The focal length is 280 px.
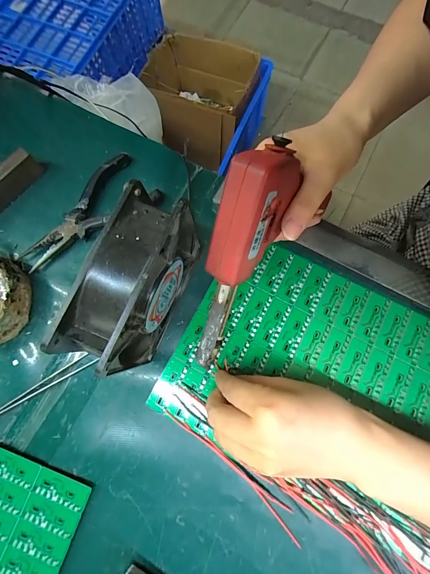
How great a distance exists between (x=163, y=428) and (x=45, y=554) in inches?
5.09

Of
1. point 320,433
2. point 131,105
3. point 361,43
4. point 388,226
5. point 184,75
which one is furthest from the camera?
point 361,43

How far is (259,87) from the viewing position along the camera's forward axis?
844 millimetres

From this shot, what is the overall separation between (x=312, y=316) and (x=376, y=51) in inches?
9.83

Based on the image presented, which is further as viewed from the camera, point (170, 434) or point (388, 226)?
point (388, 226)

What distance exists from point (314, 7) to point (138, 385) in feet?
5.292

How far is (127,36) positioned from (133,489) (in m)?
1.090

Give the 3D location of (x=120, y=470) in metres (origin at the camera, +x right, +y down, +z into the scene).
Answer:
(-0.083, 0.160, 0.263)

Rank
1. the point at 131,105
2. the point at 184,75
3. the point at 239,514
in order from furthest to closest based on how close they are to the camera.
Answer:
the point at 184,75 → the point at 131,105 → the point at 239,514

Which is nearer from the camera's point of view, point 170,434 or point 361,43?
point 170,434

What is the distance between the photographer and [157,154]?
1.029ft

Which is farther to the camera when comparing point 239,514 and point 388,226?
point 388,226

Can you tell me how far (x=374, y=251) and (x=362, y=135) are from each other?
114 millimetres

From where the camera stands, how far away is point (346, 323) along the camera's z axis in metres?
0.272

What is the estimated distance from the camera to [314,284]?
0.913 feet

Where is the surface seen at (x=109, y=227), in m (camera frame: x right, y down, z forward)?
(-0.066, -0.038, 0.178)

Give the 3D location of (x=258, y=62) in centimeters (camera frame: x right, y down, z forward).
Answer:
(13.6, -69.8, 83.6)

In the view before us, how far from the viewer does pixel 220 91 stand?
3.403 feet

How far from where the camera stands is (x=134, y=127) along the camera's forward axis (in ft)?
1.930

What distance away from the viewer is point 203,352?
0.235 metres

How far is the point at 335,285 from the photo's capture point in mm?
277

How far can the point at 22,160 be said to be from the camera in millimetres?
290

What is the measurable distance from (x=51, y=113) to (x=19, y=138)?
0.160 ft
